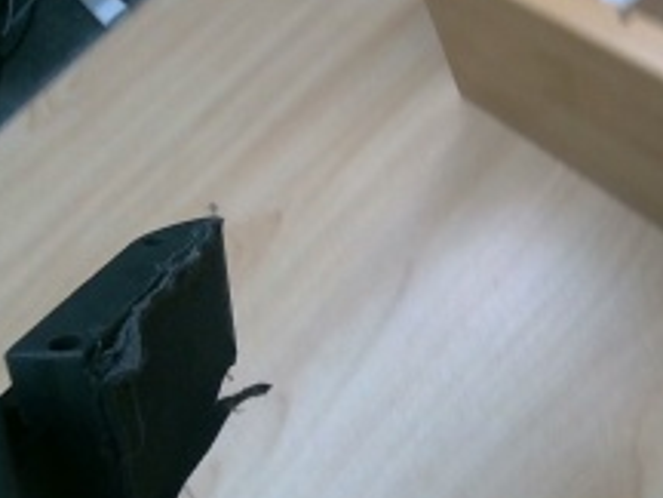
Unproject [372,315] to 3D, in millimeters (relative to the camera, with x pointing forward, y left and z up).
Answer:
(237, -16, -24)

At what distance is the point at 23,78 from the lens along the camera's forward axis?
1684 millimetres

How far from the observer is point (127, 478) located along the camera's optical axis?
0.07 meters

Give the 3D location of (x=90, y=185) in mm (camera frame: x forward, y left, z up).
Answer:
(333, 111, 29)

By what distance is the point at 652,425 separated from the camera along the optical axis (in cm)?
18.0

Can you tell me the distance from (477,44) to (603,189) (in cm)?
6.5

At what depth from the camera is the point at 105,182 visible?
329 millimetres

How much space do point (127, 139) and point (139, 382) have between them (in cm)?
28.5

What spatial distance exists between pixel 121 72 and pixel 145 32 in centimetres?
2.7

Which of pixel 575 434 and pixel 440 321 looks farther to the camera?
pixel 440 321

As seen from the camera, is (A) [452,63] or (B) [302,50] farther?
(B) [302,50]

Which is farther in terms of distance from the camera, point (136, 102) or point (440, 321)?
point (136, 102)

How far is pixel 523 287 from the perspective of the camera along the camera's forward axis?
217mm

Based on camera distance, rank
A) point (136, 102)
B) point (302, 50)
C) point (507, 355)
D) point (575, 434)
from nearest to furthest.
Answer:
point (575, 434) < point (507, 355) < point (302, 50) < point (136, 102)

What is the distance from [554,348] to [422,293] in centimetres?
5.1

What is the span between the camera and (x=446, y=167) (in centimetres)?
25.3

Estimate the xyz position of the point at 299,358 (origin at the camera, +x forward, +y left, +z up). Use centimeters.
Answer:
(24.1, 1.1, -3.9)

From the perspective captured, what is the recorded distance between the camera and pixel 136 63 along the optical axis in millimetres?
365

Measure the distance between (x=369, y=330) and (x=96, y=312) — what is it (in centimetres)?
16.9

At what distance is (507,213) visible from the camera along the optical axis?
233 mm

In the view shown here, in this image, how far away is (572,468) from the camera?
0.18 metres

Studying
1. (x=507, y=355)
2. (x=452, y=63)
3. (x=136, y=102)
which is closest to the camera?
(x=507, y=355)

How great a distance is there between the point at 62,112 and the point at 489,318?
261mm
